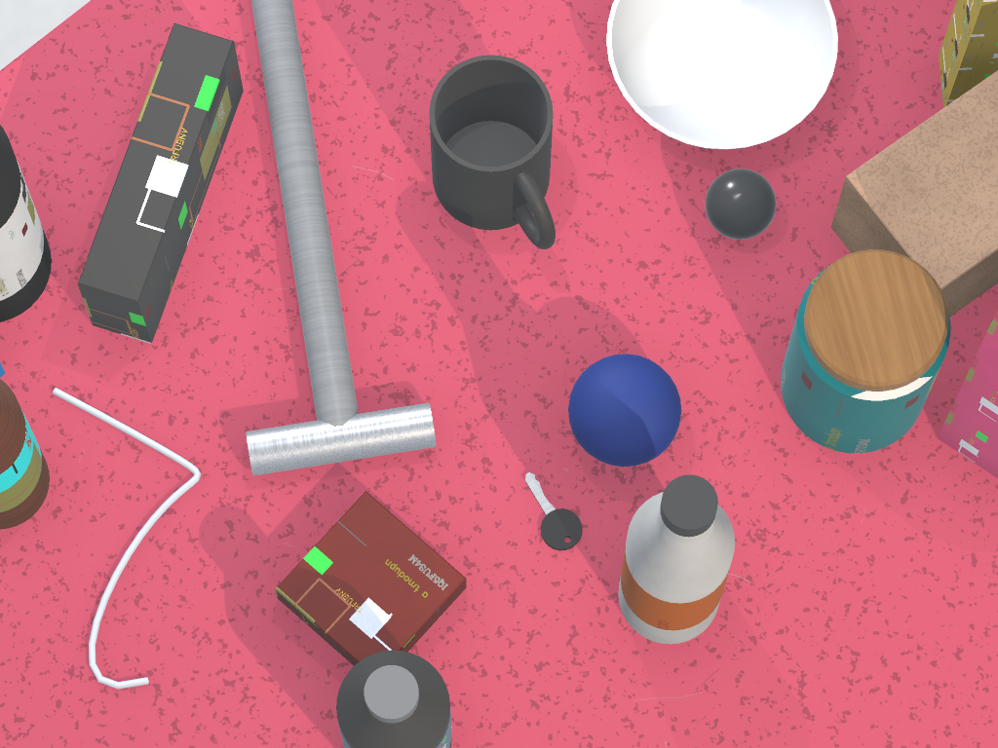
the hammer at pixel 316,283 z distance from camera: 2.19 m
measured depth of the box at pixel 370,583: 2.14 m
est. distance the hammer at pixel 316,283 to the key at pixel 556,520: 0.20 m
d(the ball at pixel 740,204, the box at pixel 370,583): 0.32 m
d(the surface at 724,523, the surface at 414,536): 0.22 m
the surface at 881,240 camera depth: 2.15 m
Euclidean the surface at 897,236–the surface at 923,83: 0.17 m
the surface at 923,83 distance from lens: 2.25 m
